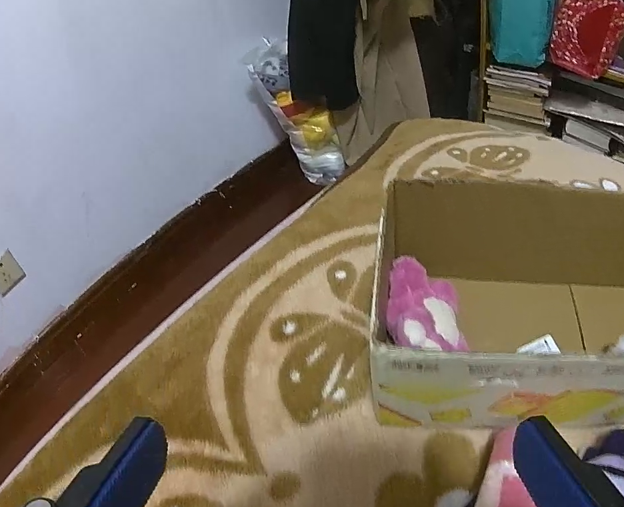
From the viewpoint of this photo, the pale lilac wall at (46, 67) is 71cm away.
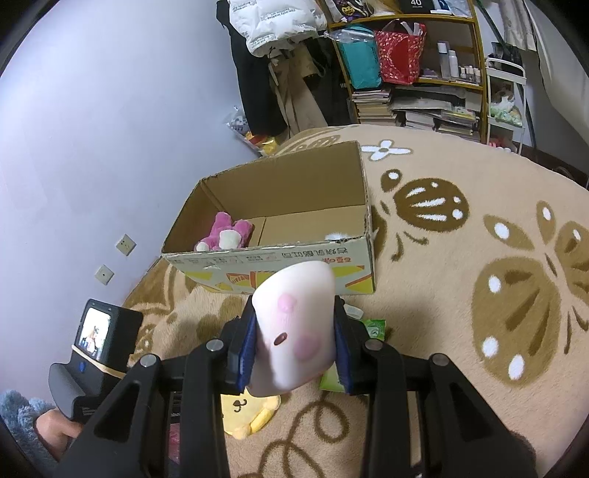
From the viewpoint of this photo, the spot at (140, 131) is 80cm away.
